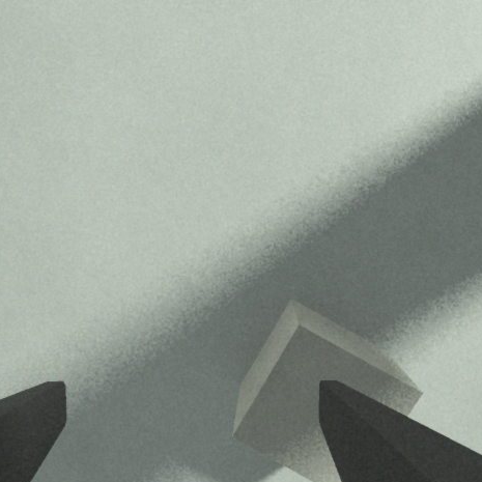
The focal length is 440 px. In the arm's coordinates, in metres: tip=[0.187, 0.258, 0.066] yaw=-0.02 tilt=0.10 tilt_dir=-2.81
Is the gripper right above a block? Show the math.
Block: at (293, 391)
Going straight down, the gripper lands at: (217, 338)
Error right in the picture ≈ 0.033 m
Error up in the picture ≈ -0.004 m
Picture right, in the arm's axes = (cos(yaw), sin(yaw)) = (cos(-0.02), sin(-0.02)) = (1.000, -0.020)
Picture up, in the arm's axes = (-sin(yaw), cos(yaw)) = (0.020, 1.000)
Move = error right × picture right + error up × picture up = 0.033 × (1.000, -0.020) + (-0.004) × (0.020, 1.000) = (0.033, -0.005) m
Target = tip + move = (0.187, 0.258) + (0.033, -0.005) = (0.220, 0.253) m
Length of the move = √(0.033² + (-0.005)²) = 0.033 m
Lined up (within 0.02 m)? 0.033 ≥ 0.02, so no
